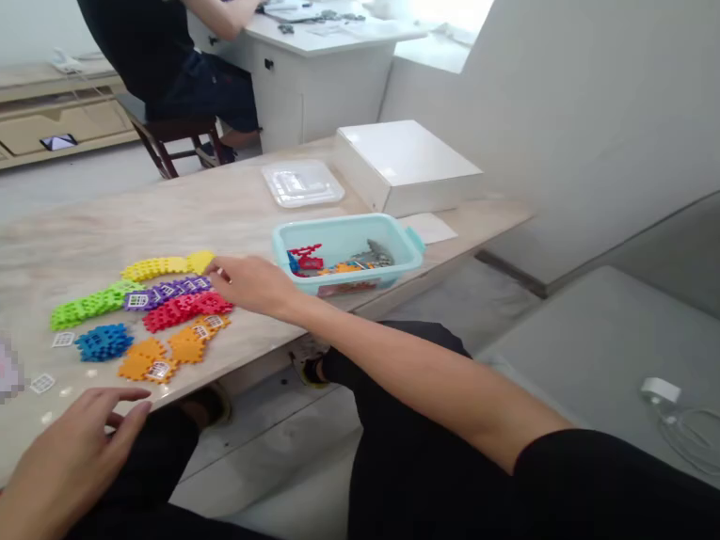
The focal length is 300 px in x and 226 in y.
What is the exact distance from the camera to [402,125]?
0.866m

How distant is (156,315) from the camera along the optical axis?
1.590ft

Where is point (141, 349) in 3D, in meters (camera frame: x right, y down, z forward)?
(-0.372, 0.181, 0.444)

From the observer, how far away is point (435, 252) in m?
0.715

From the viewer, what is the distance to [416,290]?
0.913 metres

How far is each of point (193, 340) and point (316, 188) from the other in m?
0.589

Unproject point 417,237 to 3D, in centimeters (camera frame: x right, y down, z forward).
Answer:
(9.7, -7.5, 56.3)

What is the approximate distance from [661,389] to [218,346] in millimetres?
829

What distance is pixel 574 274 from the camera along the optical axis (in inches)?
41.06

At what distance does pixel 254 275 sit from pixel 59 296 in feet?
1.535

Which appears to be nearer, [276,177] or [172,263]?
[172,263]

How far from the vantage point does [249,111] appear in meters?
1.134

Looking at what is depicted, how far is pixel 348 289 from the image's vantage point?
21.66 inches

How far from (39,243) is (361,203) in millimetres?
758

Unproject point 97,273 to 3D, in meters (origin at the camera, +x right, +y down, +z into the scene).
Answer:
(-0.529, 0.007, 0.522)

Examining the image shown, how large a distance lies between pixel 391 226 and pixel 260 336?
367 millimetres

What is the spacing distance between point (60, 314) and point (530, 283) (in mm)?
1440

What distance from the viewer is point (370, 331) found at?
30.6cm

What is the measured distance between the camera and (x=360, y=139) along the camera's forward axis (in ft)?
2.611
